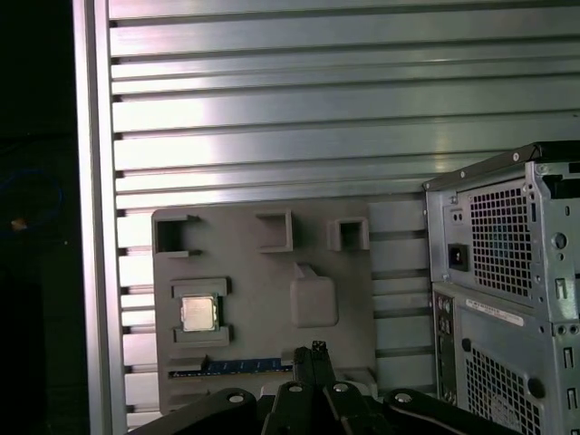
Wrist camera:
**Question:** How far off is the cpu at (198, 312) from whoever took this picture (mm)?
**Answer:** Its depth is about 347 millimeters.

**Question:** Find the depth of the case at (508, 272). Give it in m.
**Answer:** About 0.261 meters.

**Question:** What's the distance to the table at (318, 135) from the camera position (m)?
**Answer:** I'd estimate 0.374 meters.

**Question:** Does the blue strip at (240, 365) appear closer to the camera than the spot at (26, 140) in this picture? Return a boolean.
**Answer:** true

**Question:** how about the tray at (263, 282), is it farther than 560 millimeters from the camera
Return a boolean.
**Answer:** false

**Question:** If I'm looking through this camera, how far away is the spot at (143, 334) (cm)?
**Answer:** I'd estimate 36.6 centimeters.

